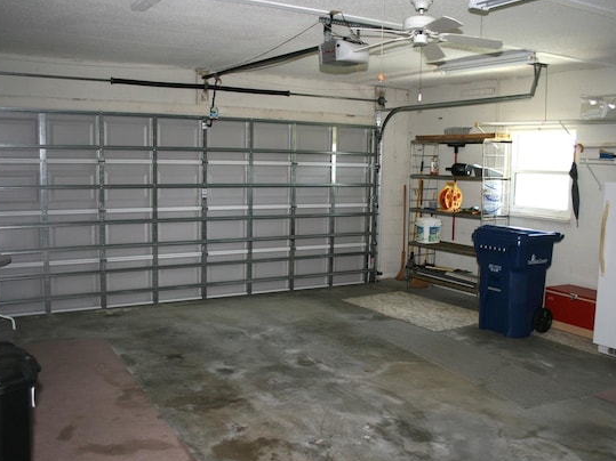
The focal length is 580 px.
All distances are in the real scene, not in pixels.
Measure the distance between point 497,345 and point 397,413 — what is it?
2.03 m

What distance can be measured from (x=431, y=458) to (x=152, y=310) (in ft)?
13.9

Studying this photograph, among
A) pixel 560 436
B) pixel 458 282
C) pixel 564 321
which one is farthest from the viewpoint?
pixel 458 282

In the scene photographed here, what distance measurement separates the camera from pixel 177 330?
19.9 ft

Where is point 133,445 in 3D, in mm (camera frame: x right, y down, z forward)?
(-1077, 1327, 3605)

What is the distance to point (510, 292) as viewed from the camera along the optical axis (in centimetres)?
590

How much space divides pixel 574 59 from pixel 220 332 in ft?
15.1

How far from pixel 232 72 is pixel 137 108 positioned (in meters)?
1.22

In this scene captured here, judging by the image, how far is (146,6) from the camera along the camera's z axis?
13.8 feet

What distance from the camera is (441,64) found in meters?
6.20

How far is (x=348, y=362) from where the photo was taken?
519 cm

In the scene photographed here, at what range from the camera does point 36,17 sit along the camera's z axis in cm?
469

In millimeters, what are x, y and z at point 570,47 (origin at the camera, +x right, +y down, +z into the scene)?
(2423, -1691, 5360)

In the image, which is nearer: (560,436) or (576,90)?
(560,436)

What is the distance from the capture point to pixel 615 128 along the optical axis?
612cm

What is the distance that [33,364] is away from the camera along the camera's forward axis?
2133 millimetres

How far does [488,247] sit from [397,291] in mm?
2186

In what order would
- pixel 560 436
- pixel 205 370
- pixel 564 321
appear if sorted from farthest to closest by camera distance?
pixel 564 321 → pixel 205 370 → pixel 560 436

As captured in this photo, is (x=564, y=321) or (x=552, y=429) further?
(x=564, y=321)

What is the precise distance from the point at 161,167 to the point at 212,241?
1.13 metres

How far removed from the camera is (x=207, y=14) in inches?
176

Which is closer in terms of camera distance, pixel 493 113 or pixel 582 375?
pixel 582 375

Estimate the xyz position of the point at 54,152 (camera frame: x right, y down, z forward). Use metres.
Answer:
(-2.83, -0.87, 6.54)
